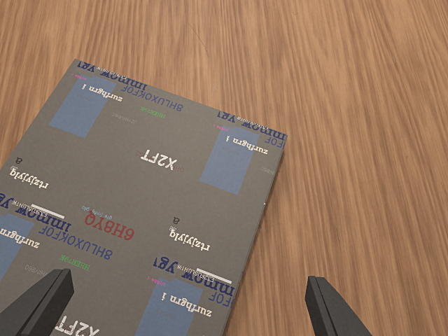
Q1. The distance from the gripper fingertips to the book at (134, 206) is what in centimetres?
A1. Right now, the book at (134, 206) is 9.0 centimeters from the gripper tips.

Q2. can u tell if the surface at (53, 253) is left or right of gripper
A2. In the photo, the surface at (53, 253) is found to the left of the gripper.

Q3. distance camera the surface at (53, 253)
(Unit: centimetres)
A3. The surface at (53, 253) lies at roughly 19.0 centimeters from the camera.

